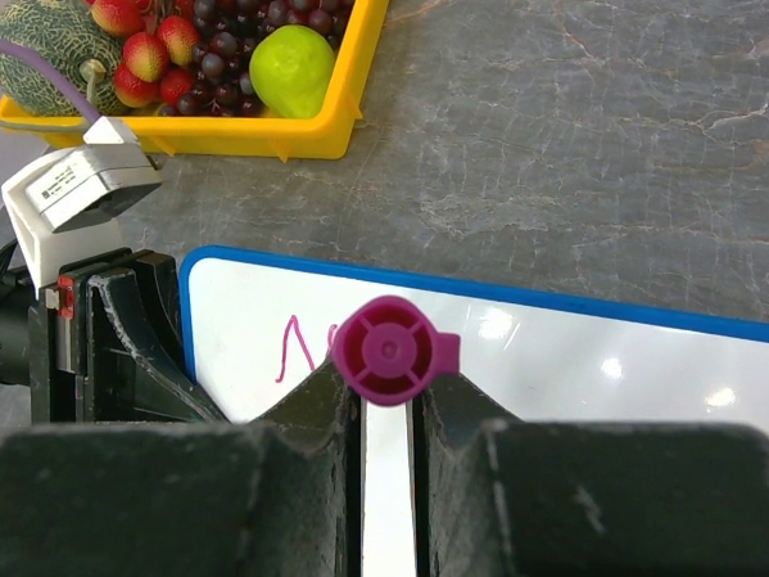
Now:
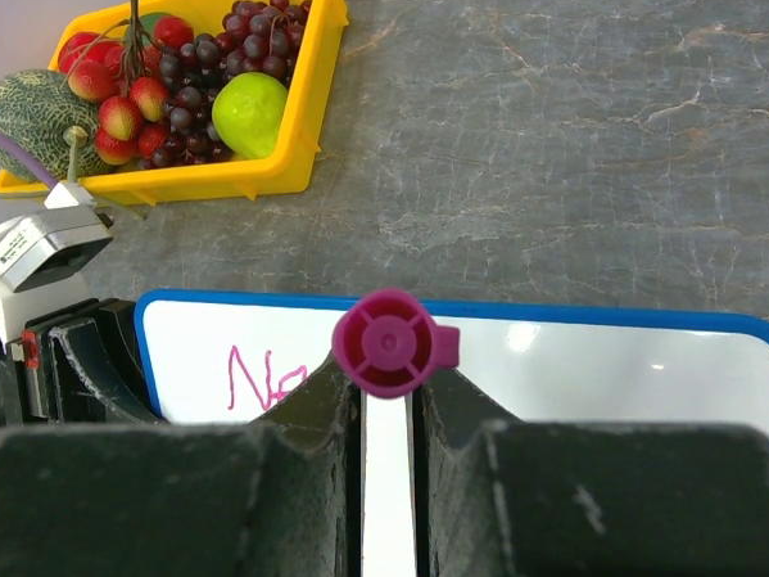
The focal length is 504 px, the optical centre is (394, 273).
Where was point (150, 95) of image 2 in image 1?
[181, 36]
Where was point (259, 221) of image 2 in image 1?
[289, 185]
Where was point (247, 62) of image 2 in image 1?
[291, 13]
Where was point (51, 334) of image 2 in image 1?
[91, 283]
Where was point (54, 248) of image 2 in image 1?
[106, 188]
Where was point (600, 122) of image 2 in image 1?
[661, 123]
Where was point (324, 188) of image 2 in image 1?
[361, 158]
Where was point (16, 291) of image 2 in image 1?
[55, 231]
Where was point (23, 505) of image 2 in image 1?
on the gripper
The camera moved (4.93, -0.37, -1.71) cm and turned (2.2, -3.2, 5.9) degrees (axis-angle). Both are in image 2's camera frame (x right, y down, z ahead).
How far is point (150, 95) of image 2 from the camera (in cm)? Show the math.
Same point in image 1: (181, 36)
Lens distortion: small
Without the rotation = (181, 36) rotated by (-2.2, 3.2, -5.9) degrees = (195, 85)
Disparity in x = 195 − 150 = 45 px
Pixels from centre = 195 − 394 = -199 px
Depth = (focal length × move right − pixels from centre × move ahead) ÷ disparity = (504 × 4.93 − (-199) × (-1.71)) ÷ 45 = (2484.72 − 340.29) ÷ 45 = 2144.43 ÷ 45 = 47.7 cm
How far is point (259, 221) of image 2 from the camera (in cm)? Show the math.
Same point in image 1: (289, 185)
Lens distortion: small
Without the rotation = (289, 185) rotated by (-2.2, 3.2, -5.9) degrees = (311, 215)
Disparity in x = 311 − 259 = 52 px
Pixels from centre = 311 − 394 = -83 px
Depth = (focal length × move right − pixels from centre × move ahead) ÷ disparity = (504 × 4.93 − (-83) × (-1.71)) ÷ 52 = (2484.72 − 141.93) ÷ 52 = 2342.79 ÷ 52 = 45.1 cm
